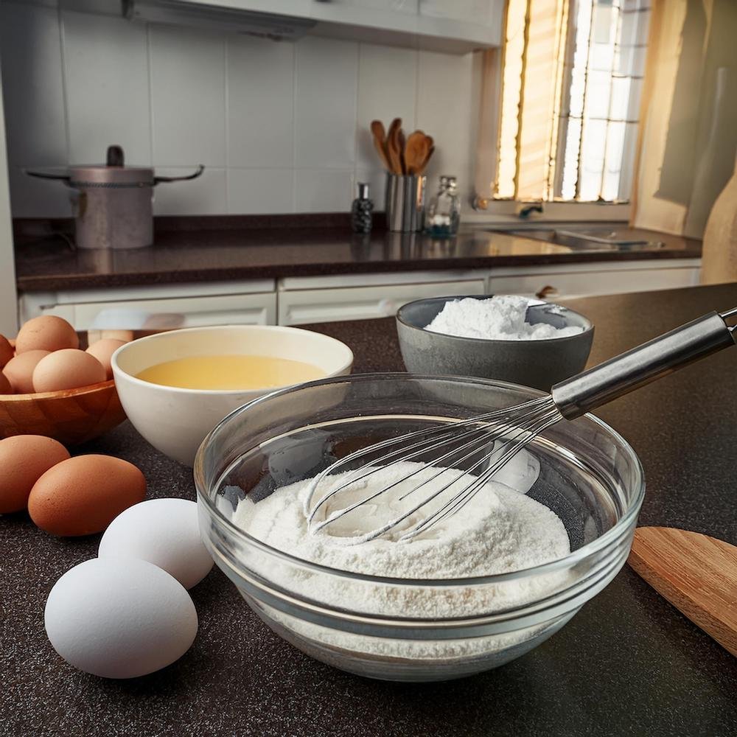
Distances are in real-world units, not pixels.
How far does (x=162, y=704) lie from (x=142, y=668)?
2 centimetres

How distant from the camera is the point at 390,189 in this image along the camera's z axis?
239cm

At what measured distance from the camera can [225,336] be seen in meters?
0.69

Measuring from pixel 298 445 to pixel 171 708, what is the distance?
0.19 metres

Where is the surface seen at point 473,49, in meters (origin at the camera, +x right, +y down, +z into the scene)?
(0.33, -1.01, 2.36)

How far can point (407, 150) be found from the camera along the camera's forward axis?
2.34 metres

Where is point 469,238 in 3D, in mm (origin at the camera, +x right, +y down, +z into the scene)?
(322, -416, 2381)

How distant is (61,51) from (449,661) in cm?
206

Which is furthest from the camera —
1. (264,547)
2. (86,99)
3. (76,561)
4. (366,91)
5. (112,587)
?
(366,91)

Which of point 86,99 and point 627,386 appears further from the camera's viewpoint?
point 86,99

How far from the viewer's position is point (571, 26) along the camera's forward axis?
252 centimetres

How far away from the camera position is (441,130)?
8.29 ft

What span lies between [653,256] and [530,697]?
6.84ft

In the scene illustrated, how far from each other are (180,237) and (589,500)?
1889 mm

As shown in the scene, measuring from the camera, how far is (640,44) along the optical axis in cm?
267

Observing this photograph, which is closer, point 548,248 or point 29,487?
point 29,487

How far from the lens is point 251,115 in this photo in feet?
7.30

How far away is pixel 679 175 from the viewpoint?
2734 millimetres

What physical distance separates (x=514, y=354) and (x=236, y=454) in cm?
29

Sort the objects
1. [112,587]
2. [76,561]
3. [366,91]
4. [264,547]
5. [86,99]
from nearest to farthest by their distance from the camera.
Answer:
[264,547]
[112,587]
[76,561]
[86,99]
[366,91]

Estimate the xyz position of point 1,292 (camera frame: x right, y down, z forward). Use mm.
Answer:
(-775, -161, 1574)

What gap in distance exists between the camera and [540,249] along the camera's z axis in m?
2.16

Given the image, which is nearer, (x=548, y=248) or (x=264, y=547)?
(x=264, y=547)
